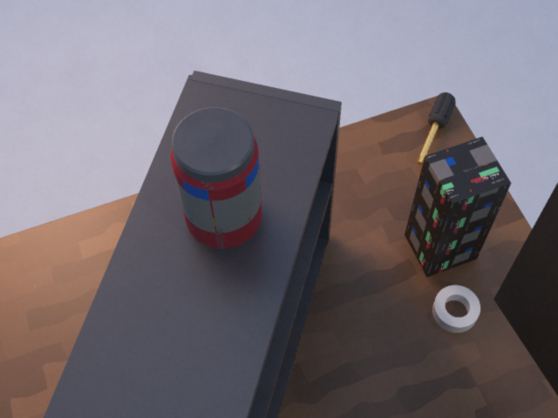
(1) Please report the distance between the lens and the screwdriver seen at (438, 119). Answer in millimeters. A rough figure will do.
Solution: 1164 mm
(2) What distance separates the surface at (466, 325) from the camera? Answer in millimeters. A rough figure will do.
Solution: 1013 mm
(3) From where this photo was taken, how far away is the jar seen at (217, 177)? Answer in millimeters. A rough figure will do.
Solution: 648 mm
(4) Estimate depth: the box seen at (455, 205). Answer in millimeters. A rough figure will do.
Solution: 906 mm
